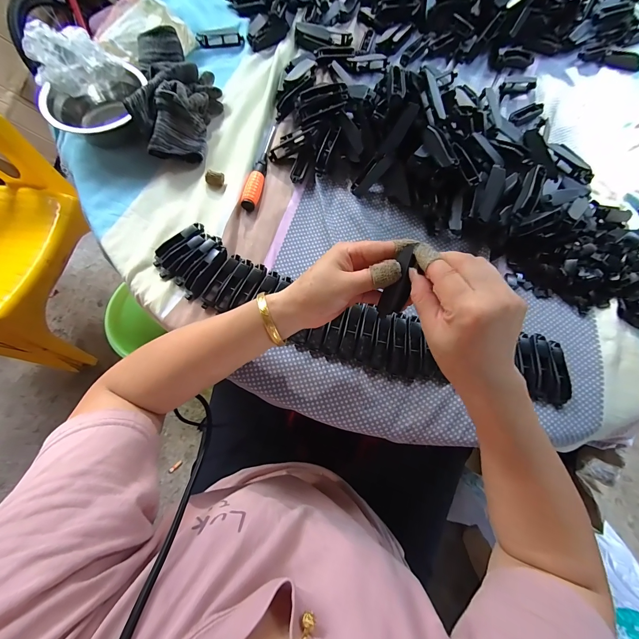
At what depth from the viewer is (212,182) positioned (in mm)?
412

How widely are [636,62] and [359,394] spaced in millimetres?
808

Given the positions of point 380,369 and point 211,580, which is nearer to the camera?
point 211,580

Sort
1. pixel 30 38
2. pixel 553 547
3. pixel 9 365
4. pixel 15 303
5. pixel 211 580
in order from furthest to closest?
pixel 9 365 > pixel 15 303 > pixel 30 38 > pixel 553 547 > pixel 211 580

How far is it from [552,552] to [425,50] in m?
0.723

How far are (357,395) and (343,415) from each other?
2.7cm

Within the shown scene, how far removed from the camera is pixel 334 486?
433 mm

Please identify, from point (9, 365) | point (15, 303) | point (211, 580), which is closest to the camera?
point (211, 580)

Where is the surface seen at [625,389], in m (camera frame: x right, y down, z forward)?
(0.360, 0.082, 0.347)

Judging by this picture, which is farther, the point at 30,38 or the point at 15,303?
the point at 15,303

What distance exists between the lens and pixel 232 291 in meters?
0.349

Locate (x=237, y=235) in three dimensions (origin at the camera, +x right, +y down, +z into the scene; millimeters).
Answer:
(-108, -111, 389)

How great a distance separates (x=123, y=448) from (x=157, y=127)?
39.6 centimetres

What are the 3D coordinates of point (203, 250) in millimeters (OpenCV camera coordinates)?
(-143, -85, 365)

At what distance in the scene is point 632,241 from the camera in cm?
38.3

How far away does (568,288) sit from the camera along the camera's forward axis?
1.242 ft

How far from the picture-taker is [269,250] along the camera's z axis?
1.260 ft

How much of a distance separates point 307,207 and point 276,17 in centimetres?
37.8

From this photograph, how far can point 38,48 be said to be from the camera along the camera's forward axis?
38.6 cm

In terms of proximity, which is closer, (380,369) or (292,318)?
(292,318)

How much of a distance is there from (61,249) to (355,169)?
0.927 m

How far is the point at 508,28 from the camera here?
51.1 cm

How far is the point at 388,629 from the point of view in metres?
0.204
